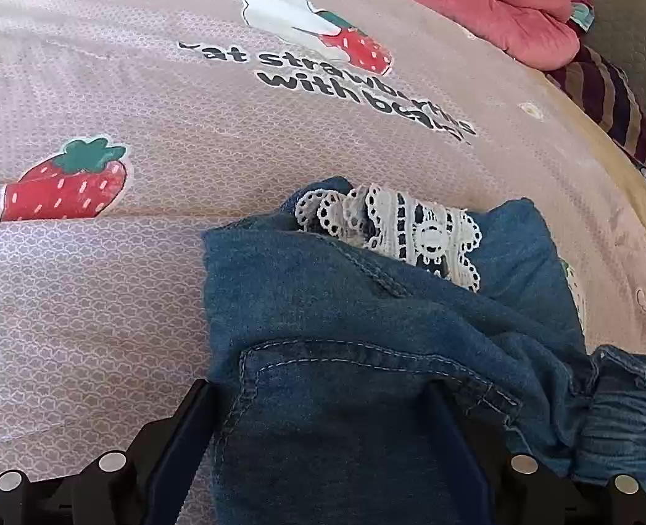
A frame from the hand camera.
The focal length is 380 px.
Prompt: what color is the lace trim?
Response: it's white or cream.

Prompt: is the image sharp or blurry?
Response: mostly sharp, a little soft

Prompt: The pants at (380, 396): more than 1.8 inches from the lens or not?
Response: yes

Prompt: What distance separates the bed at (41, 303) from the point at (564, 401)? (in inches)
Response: 7.4 inches

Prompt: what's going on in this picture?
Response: a two-jawed black gripper is over a bunched-up denim garment with lace trim, lying on a pale pink sheet printed with strawberries and lettering.

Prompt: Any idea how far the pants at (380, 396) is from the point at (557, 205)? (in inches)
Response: 11.5 inches

